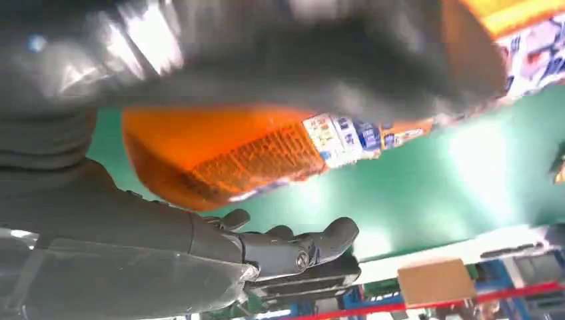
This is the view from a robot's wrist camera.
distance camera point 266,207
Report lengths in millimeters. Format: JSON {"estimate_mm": 363}
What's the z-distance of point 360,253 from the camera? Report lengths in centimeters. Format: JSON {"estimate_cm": 66.3}
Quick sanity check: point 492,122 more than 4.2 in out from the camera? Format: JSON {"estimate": true}
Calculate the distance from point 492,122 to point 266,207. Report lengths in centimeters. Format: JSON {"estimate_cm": 25.2}
